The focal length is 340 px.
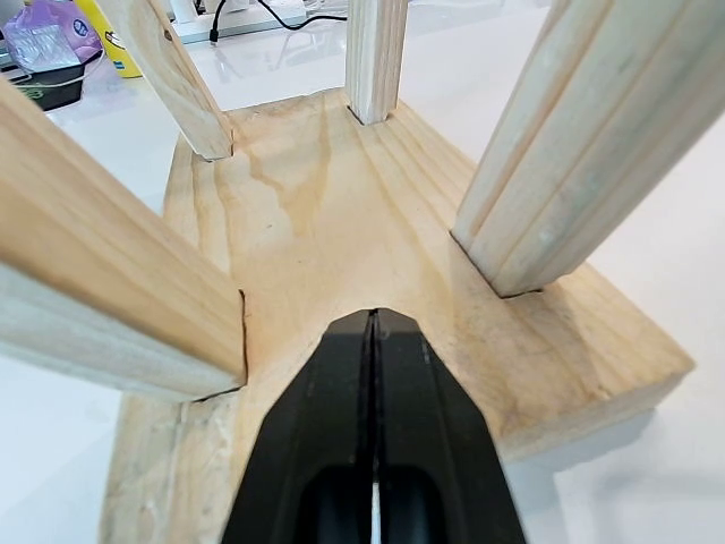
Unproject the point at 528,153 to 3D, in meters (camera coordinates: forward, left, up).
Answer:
(0.091, -0.042, 0.038)

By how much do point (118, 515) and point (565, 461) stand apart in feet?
0.401

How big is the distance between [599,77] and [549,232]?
37 millimetres

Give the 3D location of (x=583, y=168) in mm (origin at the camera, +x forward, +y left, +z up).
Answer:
(84, -52, 31)

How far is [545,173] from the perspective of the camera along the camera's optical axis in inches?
3.55

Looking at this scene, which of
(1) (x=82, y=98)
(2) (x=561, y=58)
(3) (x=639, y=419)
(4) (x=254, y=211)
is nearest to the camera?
(2) (x=561, y=58)

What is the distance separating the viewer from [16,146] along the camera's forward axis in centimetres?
7.0

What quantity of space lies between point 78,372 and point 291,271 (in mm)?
71

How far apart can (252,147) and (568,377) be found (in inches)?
7.96

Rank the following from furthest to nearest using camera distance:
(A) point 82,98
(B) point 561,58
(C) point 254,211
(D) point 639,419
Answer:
(A) point 82,98 → (C) point 254,211 → (D) point 639,419 → (B) point 561,58

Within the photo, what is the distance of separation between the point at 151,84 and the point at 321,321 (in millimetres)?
168

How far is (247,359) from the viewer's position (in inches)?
4.26

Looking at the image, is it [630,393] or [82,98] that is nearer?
[630,393]

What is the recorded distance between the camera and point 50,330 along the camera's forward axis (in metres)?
0.070

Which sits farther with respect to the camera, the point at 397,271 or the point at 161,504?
the point at 397,271

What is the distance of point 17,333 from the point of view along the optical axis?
0.068m

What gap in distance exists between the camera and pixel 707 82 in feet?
0.232

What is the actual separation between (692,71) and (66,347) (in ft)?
0.472

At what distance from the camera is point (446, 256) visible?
0.130 meters

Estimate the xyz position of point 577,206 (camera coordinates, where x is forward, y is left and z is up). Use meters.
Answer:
(0.088, -0.053, 0.023)

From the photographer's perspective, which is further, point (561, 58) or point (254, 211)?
point (254, 211)

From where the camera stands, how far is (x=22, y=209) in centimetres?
6.5

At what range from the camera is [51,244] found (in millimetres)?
67
